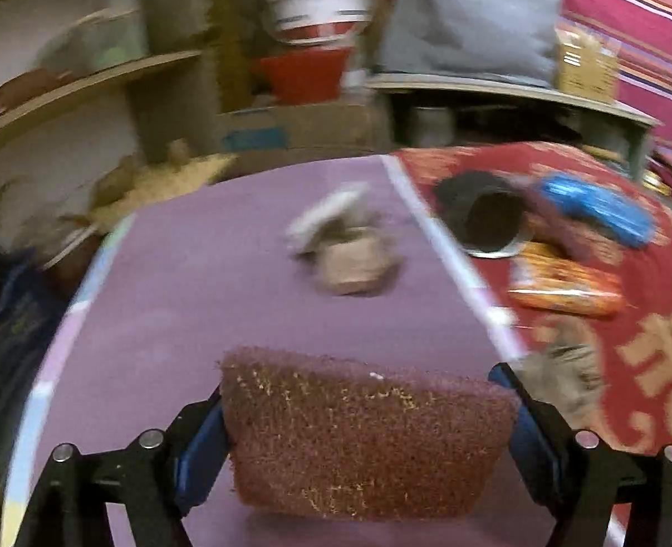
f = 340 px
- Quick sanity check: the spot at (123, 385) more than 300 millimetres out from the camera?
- No
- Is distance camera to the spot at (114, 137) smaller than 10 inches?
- No
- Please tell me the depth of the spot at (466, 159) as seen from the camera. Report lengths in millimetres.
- ~405 millimetres
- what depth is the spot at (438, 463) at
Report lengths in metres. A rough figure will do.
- ~0.08 metres
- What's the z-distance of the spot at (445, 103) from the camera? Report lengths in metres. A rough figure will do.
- ~0.81 metres
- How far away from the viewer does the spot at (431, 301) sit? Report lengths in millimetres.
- ~225 millimetres
